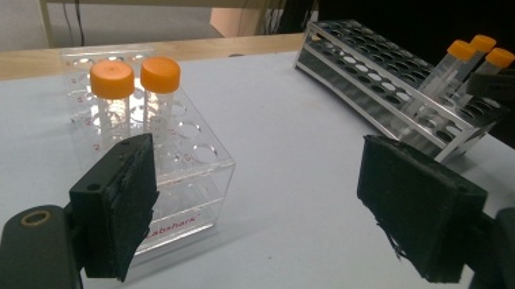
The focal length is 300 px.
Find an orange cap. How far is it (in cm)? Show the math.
Location: (160, 68)
Endpoints: (141, 75), (179, 75)
Size in the image = 179 − 141 = 38 px
Physical size ≈ 2.0 cm
Distance = focal length × physical size / size in the image = 300 × 2.0 / 38 = 15.8 cm
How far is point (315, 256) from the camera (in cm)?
23.0
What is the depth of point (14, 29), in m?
1.684
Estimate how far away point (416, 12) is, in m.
0.990
